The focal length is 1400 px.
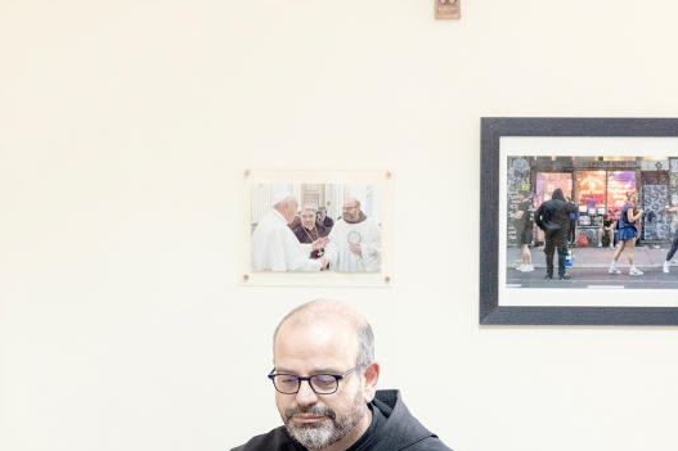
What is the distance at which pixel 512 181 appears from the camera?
11.7ft

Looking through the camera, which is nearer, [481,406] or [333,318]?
[333,318]

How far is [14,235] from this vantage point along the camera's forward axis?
356 centimetres

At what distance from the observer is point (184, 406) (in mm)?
3564

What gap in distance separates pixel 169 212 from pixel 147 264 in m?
0.14

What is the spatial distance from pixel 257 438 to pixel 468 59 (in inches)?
50.1

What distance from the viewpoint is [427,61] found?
3592 mm

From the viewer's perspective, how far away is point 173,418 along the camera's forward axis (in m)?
3.57

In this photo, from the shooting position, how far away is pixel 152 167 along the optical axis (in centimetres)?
357

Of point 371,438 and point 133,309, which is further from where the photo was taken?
point 133,309

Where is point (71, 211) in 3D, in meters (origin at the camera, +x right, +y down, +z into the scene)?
(-0.69, -0.04, 3.56)

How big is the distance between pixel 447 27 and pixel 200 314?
0.96 meters

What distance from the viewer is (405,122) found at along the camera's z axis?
11.8 ft

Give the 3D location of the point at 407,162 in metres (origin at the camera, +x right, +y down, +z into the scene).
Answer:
(0.17, -0.16, 3.59)

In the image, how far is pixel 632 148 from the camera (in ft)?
11.8

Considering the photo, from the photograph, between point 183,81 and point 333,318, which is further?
point 183,81

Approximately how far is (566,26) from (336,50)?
22.9 inches

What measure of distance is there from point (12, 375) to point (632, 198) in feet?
5.40

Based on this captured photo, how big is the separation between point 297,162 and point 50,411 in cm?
90

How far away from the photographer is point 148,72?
3578 millimetres

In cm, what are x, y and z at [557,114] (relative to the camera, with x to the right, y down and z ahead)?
(55, -28, 360)
